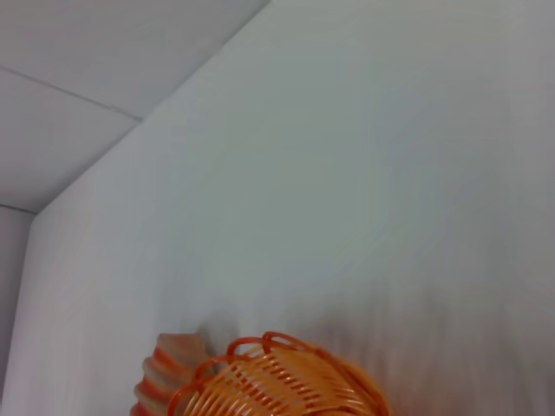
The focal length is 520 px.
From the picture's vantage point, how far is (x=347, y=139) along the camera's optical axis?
312mm

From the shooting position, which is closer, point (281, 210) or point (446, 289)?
point (446, 289)

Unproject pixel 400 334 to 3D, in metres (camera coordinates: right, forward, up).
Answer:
(0.056, 0.253, -0.060)

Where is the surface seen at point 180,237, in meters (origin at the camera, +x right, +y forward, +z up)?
(-0.088, 0.452, -0.025)

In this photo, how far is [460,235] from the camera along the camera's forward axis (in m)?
0.238

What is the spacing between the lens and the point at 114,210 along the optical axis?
592 mm

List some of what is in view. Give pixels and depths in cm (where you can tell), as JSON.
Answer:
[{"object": "basket", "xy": [277, 381]}, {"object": "bread", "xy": [169, 373], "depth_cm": 34.1}]

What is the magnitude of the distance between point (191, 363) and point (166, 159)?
0.236m

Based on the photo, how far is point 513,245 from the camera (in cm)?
21.7

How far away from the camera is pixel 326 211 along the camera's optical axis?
314 mm

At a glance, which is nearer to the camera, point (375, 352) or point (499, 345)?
point (499, 345)

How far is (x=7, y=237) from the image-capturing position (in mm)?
858

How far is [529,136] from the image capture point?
22.3 centimetres

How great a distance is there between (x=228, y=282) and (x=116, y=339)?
18.8 centimetres

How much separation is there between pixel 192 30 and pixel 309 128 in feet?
0.564

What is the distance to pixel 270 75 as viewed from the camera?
0.399m

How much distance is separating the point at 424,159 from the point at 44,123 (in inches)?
18.88

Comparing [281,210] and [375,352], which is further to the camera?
[281,210]
